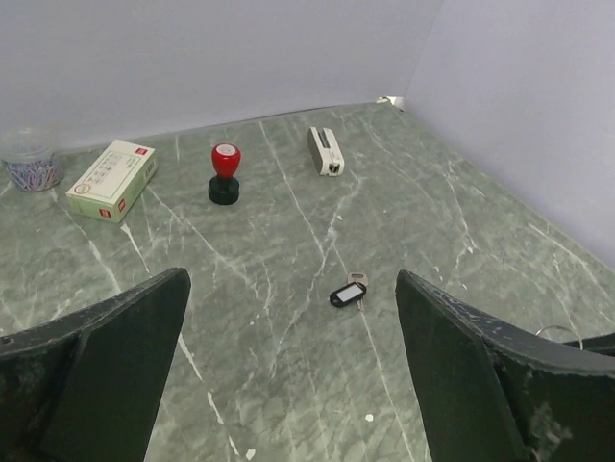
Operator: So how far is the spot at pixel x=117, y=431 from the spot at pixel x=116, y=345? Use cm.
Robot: 2.2 centimeters
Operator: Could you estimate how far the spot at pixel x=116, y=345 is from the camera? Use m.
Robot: 0.096 meters
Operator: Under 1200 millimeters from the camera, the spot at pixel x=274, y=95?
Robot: yes
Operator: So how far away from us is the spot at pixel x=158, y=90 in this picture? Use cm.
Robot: 55.5 centimeters
